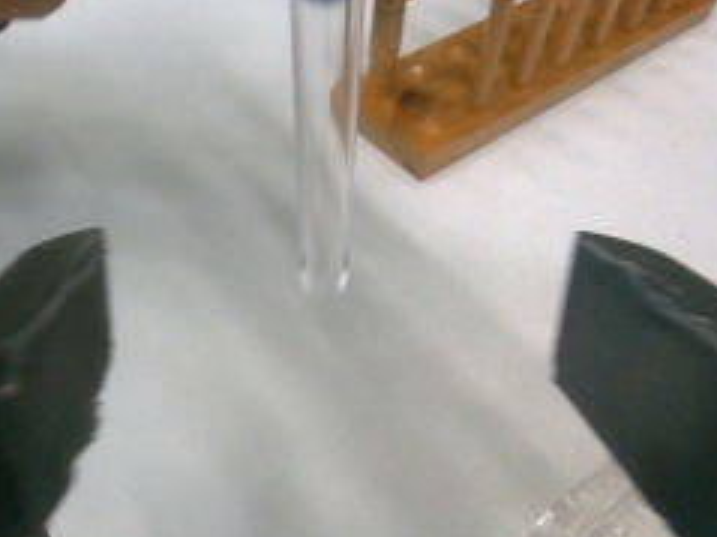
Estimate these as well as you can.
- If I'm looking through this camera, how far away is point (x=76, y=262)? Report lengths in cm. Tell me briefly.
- Point (x=76, y=262) has a depth from the camera of 8.3cm.
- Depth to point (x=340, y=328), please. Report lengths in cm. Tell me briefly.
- The distance from the camera to point (x=340, y=328) is 25.6cm.
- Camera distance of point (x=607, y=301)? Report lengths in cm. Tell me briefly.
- In camera coordinates, point (x=607, y=301) has a depth of 9.0cm.
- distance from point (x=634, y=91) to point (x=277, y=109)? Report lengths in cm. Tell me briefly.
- The direct distance between point (x=634, y=91) and point (x=277, y=109) works out to 19.2cm.
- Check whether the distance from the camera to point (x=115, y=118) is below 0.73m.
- yes
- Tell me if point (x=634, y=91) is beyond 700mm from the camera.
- no
